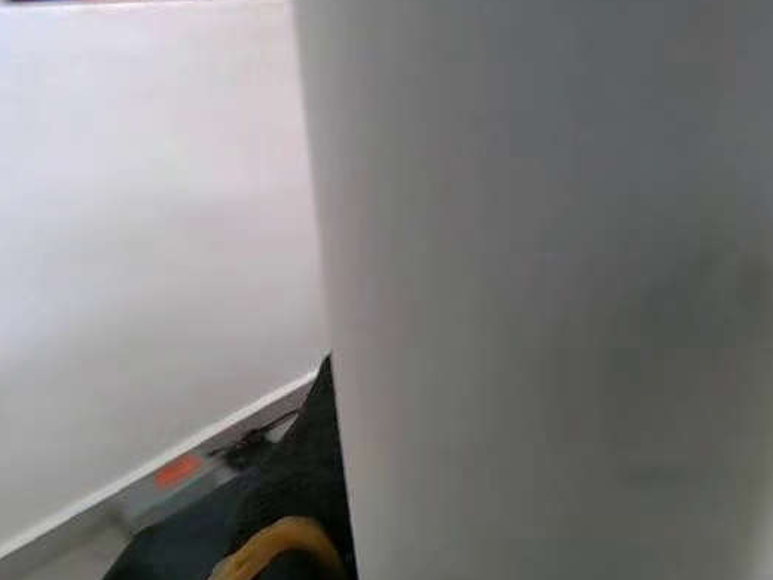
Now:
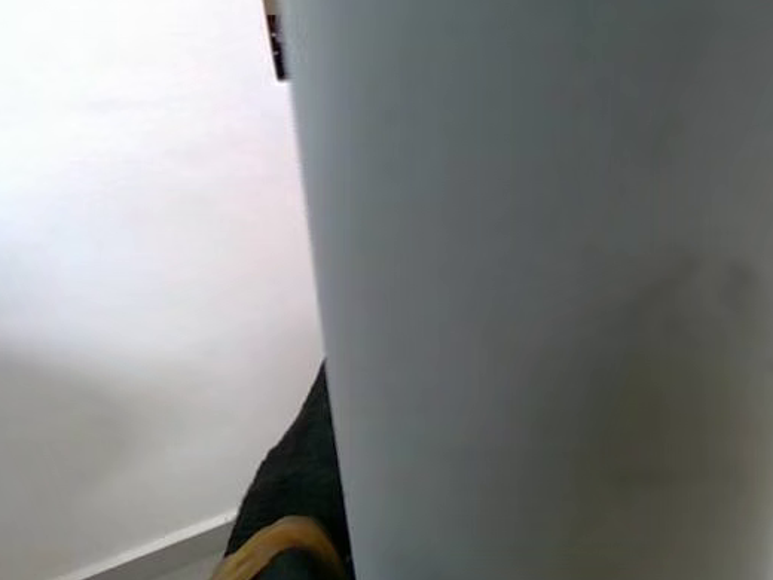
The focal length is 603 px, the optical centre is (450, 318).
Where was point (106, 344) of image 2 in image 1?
out of view
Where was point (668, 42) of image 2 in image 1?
out of view
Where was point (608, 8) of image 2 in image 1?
out of view
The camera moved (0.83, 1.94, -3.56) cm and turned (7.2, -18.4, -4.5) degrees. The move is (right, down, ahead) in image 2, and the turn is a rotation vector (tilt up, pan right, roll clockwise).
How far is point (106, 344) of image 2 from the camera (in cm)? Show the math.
Match in image 1: out of view, so can't triangulate
Depth by eye ~ 84.2 cm
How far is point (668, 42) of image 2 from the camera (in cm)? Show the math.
Match in image 1: out of view, so can't triangulate
Depth by eye ~ 4.2 cm
